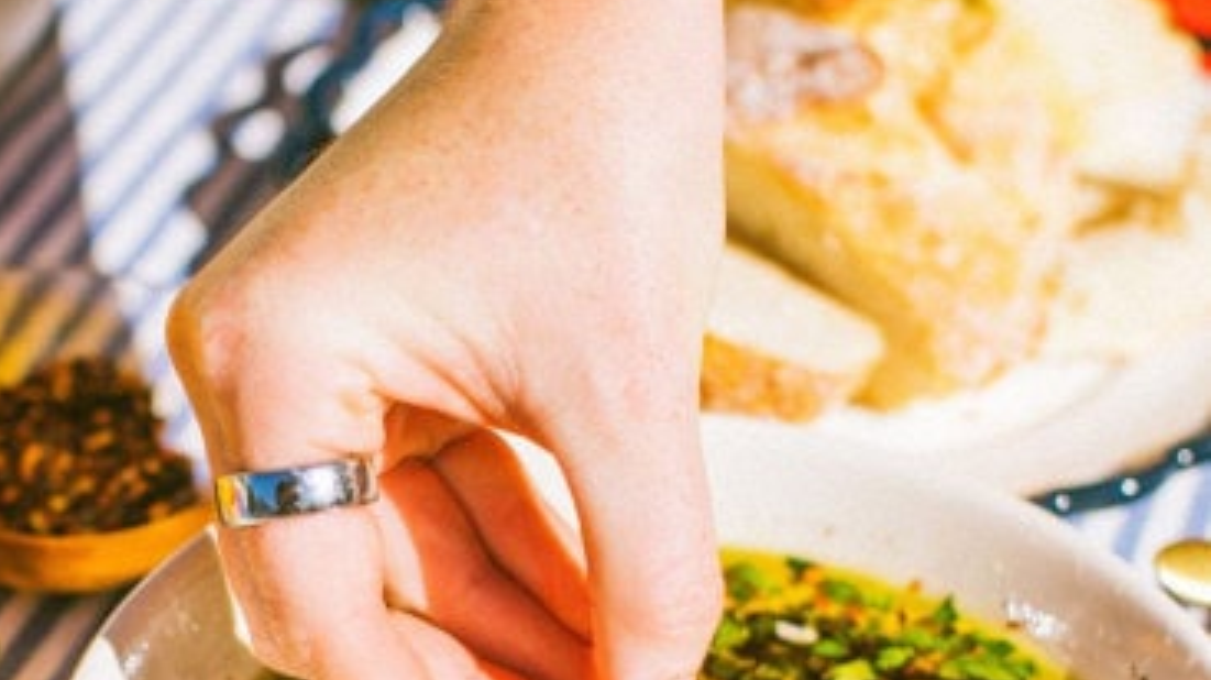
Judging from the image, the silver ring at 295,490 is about 2 centimeters long.
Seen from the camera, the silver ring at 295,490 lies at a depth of 43 centimeters.
